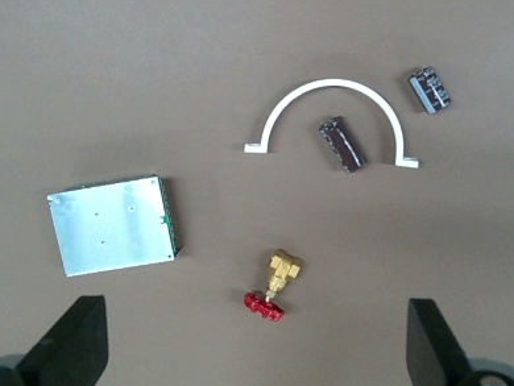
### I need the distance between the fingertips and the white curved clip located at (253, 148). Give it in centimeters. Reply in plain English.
Close to 41.8 cm.

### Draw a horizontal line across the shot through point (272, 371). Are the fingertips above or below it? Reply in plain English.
In the shot, the fingertips are above point (272, 371).

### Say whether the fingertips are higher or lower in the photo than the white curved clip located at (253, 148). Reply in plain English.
In the photo, the fingertips appear lower than the white curved clip located at (253, 148).

